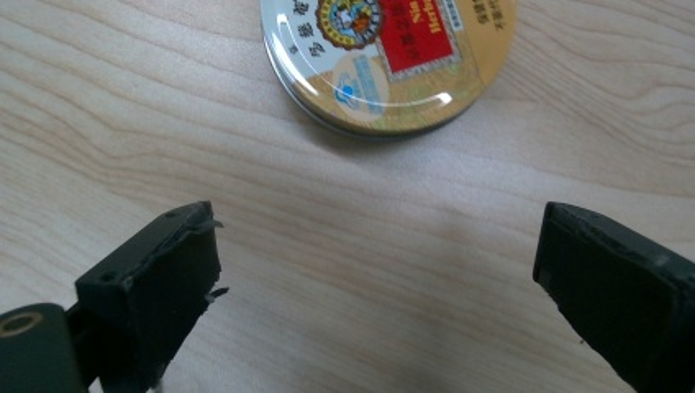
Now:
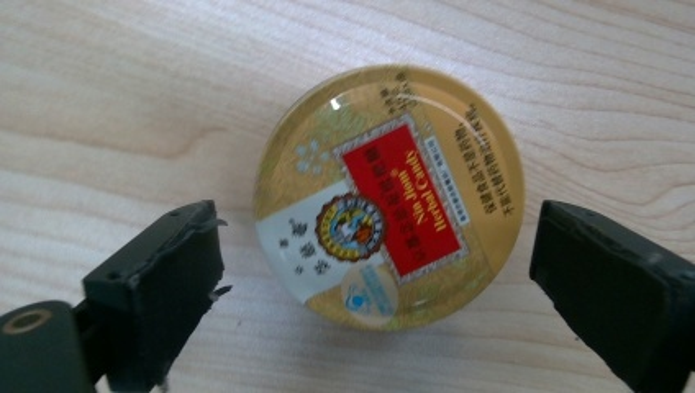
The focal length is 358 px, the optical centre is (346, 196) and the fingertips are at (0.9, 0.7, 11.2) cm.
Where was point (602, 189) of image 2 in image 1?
[589, 77]
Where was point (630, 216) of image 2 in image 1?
[616, 108]
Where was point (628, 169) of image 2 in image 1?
[612, 61]
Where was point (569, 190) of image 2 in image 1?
[557, 72]
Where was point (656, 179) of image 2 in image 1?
[639, 75]
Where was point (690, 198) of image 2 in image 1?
[674, 100]
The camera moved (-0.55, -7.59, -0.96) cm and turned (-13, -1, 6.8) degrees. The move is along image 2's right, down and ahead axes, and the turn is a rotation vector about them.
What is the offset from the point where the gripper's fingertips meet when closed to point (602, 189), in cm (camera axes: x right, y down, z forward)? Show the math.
Match in image 1: (589, 77)
Lens distortion: small
Without the rotation = (589, 77) rotated by (13, 1, -6.8) degrees = (606, -59)
Shift in y = -59 - 189 = -248 px
Pixels from centre = -59 - 196 = -255 px
Depth = (focal length * move down - pixels from centre * move ahead) / shift = (358 * (-7.59) - (-255) * (-0.96)) / (-248) = (-2717.22 - 244.8) / (-248) = -2962.02 / (-248) = 11.9 cm
Right of the camera = (x - centre x) * depth / focal length = (602 - 346) * 11.9 / 358 = 8.5 cm
Down from the camera = (y - centre y) * depth / focal length = (189 - 196) * 11.9 / 358 = -0.2 cm
From the fingertips = (right, down, depth) - fingertips = (8.5, -0.2, 11.9) - (0.9, 0.7, 11.2) = (7.6, -0.9, 0.7) cm
If I closed now, would that point be between the fingertips? no
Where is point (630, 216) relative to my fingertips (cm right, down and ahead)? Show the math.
Match in image 1: (616, 108)
Lens distortion: small
Without the rotation = (616, 108) rotated by (13, 1, -6.8) degrees = (635, -24)
Shift in y = -24 - 216 = -240 px
Pixels from centre = -24 - 196 = -220 px
Depth = (focal length * move down - pixels from centre * move ahead) / shift = (358 * (-7.59) - (-220) * (-0.96)) / (-240) = (-2717.22 - 211.2) / (-240) = -2928.42 / (-240) = 12.2 cm
Right of the camera = (x - centre x) * depth / focal length = (630 - 346) * 12.2 / 358 = 9.7 cm
Down from the camera = (y - centre y) * depth / focal length = (216 - 196) * 12.2 / 358 = 0.7 cm
From the fingertips = (right, down, depth) - fingertips = (9.7, 0.7, 12.2) - (0.9, 0.7, 11.2) = (8.8, 0.0, 1.0) cm
If I closed now, would that point be between the fingertips? no
